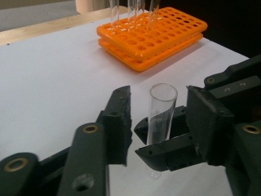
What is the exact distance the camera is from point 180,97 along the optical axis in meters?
0.293

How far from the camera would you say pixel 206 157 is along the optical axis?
0.077m

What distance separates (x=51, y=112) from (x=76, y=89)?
0.055m

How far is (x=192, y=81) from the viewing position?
0.325 metres

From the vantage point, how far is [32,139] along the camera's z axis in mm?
220

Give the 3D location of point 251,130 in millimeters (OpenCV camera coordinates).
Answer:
(48, 13, 67)

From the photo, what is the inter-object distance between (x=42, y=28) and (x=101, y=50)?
0.192m

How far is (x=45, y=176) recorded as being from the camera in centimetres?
6.7

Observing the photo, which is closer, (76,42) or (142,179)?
(142,179)

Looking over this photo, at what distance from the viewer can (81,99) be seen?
0.889 ft

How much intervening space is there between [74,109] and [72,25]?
313 millimetres

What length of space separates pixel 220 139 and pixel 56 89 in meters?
0.263

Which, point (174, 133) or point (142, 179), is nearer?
point (174, 133)

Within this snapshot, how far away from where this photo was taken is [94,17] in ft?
1.726

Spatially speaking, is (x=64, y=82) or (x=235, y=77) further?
(x=64, y=82)

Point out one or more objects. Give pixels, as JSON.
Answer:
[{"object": "clear test tube", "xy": [162, 109]}]

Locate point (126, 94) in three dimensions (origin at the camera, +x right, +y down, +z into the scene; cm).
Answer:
(-0.2, -0.2, 10.0)

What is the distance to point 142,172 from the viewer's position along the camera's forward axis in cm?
20.1
